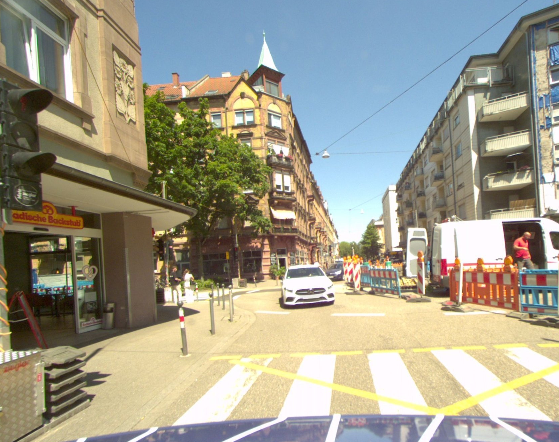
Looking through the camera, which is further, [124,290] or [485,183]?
[485,183]

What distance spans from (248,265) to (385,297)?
21.2 m

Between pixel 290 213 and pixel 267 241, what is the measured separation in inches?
145

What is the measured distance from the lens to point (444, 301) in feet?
30.1

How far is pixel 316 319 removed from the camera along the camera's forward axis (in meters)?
8.43

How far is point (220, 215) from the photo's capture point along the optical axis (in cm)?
2770

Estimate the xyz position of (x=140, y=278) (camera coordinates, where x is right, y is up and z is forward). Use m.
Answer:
(-3.54, -1.56, 8.76)

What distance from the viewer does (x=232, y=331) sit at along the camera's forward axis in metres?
7.89

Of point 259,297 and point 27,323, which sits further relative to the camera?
point 259,297

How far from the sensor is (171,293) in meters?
15.2

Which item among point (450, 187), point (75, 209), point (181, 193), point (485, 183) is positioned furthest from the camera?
point (450, 187)

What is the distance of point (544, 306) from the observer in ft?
23.7

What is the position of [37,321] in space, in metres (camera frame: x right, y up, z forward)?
(-7.90, -3.46, 11.62)

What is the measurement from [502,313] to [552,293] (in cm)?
121

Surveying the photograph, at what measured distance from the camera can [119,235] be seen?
8322mm

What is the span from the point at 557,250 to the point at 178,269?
3121cm

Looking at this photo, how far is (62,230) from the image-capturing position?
7.43m

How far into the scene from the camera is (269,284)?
1027 inches

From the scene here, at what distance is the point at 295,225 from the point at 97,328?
82.9ft

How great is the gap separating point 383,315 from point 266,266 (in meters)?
22.8

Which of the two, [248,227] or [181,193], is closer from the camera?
[181,193]

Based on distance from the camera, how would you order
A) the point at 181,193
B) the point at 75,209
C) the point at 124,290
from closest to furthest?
the point at 75,209 → the point at 124,290 → the point at 181,193

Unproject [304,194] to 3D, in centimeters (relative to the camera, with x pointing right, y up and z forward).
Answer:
(380, 351, 4225)
